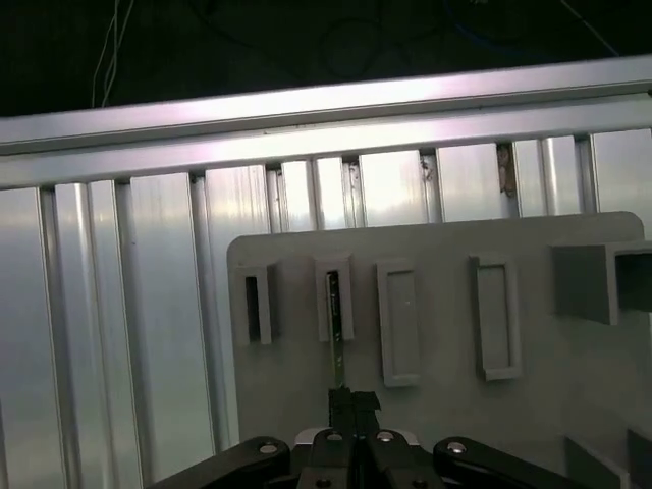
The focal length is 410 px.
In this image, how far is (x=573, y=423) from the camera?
0.197 meters

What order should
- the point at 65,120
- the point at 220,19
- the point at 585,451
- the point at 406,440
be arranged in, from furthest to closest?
1. the point at 220,19
2. the point at 65,120
3. the point at 585,451
4. the point at 406,440

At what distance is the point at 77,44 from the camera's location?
106.0cm

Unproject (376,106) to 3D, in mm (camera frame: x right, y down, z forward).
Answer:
(27, -74, 207)

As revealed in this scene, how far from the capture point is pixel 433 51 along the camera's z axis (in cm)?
102.6

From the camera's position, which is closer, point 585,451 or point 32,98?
point 585,451

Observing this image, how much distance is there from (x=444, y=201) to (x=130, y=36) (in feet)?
3.781

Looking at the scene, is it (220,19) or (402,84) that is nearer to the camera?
(402,84)

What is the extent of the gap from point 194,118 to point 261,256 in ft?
0.262

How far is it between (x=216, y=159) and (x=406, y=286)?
0.116 metres

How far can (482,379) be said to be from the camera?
19.8 cm

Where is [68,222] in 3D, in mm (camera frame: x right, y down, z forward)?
(-134, -15, 210)

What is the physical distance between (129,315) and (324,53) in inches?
38.76

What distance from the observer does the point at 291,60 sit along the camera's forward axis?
1.030 m

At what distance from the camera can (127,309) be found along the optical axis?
211mm

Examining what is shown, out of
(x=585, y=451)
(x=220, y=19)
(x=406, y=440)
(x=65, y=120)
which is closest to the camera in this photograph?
(x=406, y=440)

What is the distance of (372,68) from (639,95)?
90.8 cm

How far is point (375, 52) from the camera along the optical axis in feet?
3.368

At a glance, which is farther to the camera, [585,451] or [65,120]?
[65,120]

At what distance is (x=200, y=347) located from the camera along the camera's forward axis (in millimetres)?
209

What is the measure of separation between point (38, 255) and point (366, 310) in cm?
17.3

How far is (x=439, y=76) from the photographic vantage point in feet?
0.676

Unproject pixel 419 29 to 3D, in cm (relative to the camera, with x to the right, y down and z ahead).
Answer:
(24.3, -56.7, 102.4)
